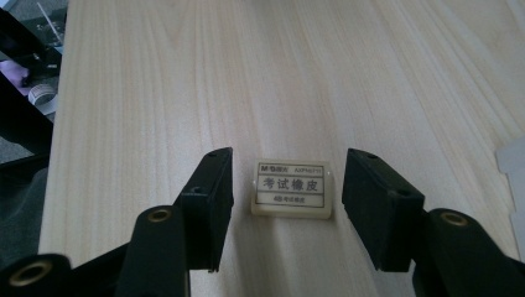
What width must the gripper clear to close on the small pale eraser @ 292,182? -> 31 millimetres
